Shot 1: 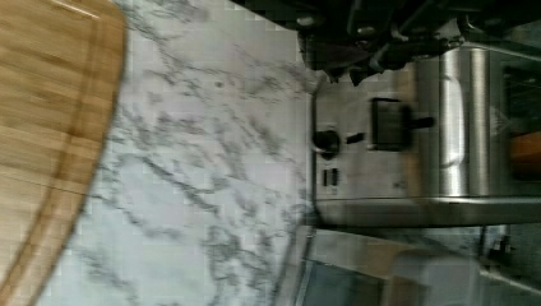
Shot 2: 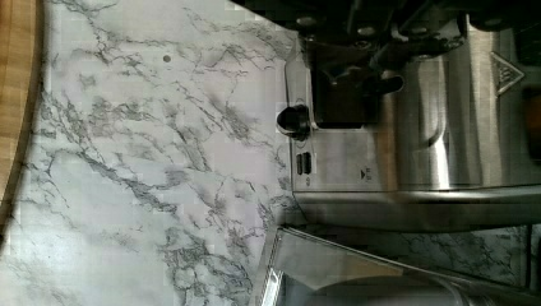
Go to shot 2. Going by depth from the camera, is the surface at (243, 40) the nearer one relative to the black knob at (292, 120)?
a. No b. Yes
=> a.
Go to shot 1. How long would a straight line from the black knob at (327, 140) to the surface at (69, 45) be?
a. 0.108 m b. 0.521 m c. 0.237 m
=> c.
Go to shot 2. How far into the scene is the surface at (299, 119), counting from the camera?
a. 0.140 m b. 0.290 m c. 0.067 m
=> b.
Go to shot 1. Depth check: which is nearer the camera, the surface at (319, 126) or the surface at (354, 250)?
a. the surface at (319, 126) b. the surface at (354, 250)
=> b.
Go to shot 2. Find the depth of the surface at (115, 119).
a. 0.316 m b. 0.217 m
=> a.
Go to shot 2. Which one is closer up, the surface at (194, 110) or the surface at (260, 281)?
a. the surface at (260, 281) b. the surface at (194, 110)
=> a.
